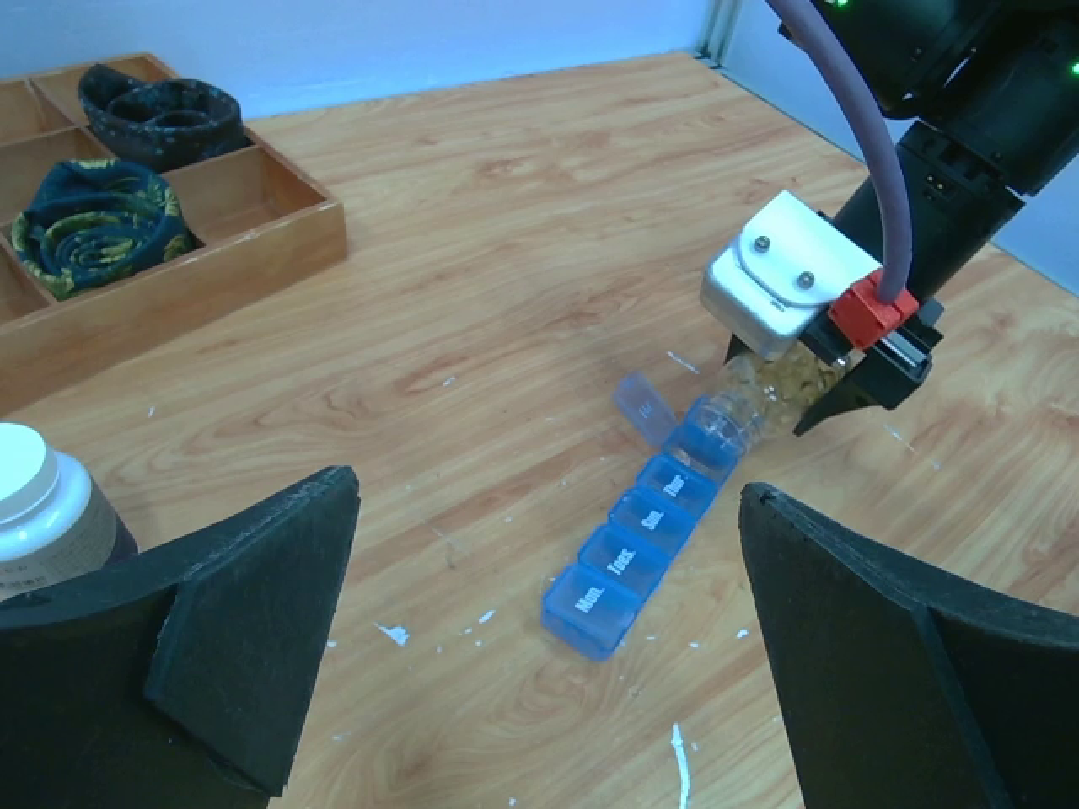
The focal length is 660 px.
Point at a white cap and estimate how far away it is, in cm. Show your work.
Pixel: (27, 459)
Opposite edges: (29, 428), (29, 508)
Apparent size = 508 - 428 = 80 px
Real size ~ 3.0 cm
Depth = focal length * real size / apparent size = 660 * 3.0 / 80 = 24.8 cm
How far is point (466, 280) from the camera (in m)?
0.468
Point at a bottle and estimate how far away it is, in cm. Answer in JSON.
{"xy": [61, 531], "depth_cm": 24.6}
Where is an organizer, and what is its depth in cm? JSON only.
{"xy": [594, 602], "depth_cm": 29.2}
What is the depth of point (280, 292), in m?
0.435
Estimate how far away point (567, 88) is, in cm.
69.6
